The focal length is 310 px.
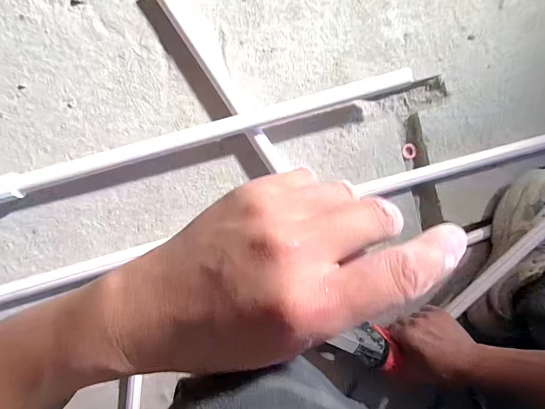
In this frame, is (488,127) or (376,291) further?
(488,127)

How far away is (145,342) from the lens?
14.0 cm

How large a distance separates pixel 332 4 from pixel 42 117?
477mm

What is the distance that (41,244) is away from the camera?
1.516 feet

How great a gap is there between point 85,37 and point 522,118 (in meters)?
0.73

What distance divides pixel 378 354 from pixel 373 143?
13.09 inches

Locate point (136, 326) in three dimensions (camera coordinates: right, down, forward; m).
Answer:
(-0.063, 0.057, 0.142)

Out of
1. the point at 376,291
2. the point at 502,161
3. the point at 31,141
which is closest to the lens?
the point at 376,291

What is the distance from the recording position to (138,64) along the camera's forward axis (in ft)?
1.52

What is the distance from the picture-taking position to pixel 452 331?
17.40 inches

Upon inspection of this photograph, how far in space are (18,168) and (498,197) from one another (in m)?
0.78

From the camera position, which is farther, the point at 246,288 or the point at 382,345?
the point at 382,345

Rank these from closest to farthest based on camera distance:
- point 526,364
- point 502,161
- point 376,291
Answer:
1. point 376,291
2. point 526,364
3. point 502,161

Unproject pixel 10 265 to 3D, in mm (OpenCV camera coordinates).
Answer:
(-392, 91, 458)

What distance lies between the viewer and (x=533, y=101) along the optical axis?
549mm

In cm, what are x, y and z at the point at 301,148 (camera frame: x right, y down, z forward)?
(4.8, -9.1, 50.5)

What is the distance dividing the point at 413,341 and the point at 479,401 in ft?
0.71

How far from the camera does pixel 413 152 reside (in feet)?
1.78

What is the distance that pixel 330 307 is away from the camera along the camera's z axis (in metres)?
0.11

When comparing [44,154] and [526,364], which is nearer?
[526,364]

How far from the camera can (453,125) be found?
52.9 centimetres

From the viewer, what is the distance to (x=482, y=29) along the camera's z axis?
1.717 feet

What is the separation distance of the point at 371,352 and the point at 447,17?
55.7 cm
